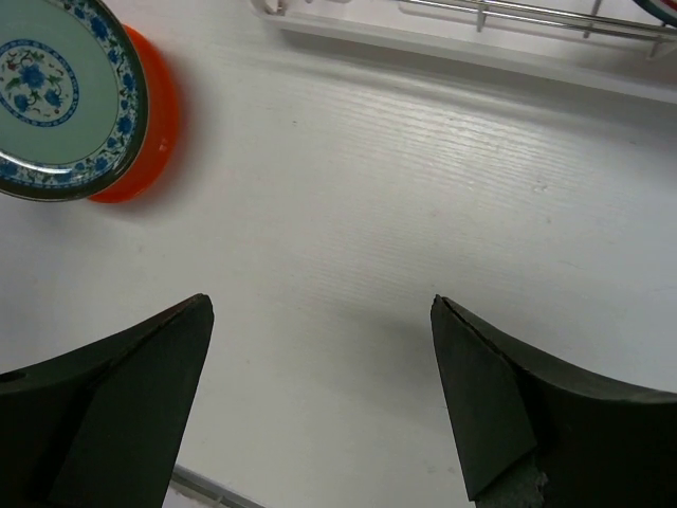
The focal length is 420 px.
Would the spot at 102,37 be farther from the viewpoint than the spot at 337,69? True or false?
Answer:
false
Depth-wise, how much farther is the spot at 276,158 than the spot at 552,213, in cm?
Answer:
5.1 cm
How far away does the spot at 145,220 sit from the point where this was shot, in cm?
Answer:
37.5 cm
